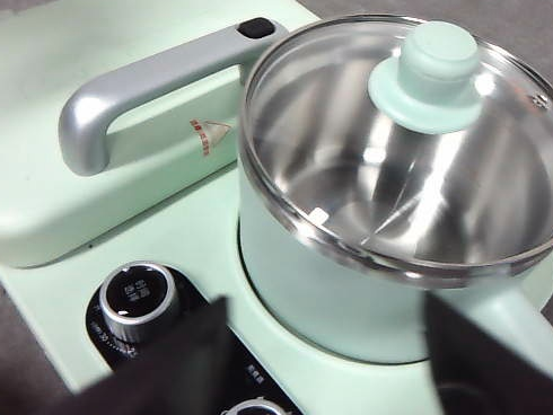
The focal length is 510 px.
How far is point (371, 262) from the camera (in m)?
0.182
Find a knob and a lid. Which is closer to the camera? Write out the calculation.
Knob: at (139, 296), depth ≈ 23.4 cm
Lid: at (437, 164), depth ≈ 26.1 cm
Depths: 23.4 < 26.1
Closer: knob
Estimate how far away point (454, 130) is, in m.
0.205
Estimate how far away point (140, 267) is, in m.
0.243
